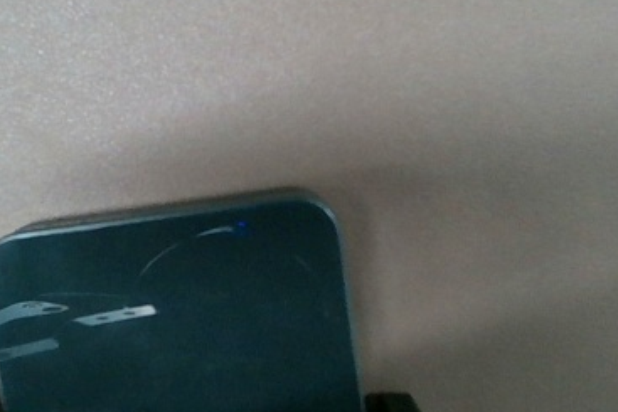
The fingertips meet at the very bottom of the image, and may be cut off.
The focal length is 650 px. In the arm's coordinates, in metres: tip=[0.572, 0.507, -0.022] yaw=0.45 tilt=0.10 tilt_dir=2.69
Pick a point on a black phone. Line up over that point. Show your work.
Black phone: pixel (170, 353)
Going straight down, the gripper lands at: (190, 407)
Gap right in the image ≈ 0.001 m
Gap up in the image ≈ 0.024 m
Image right, in the arm's axes = (cos(yaw), sin(yaw)) = (cos(0.45), sin(0.45)) = (0.900, 0.435)
Image up, in the arm's axes = (-sin(yaw), cos(yaw)) = (-0.435, 0.900)
Move = gap right · image right + gap up · image up = 0.001 · (0.900, 0.435) + 0.024 · (-0.435, 0.900) = (-0.010, 0.022) m
New position = tip + move = (0.572, 0.507) + (-0.010, 0.022) = (0.562, 0.529) m
Length of the move = √((-0.010)² + 0.022²) = 0.024 m
Already lined up (within 0.02 m)? 0.024 ≥ 0.02, so no
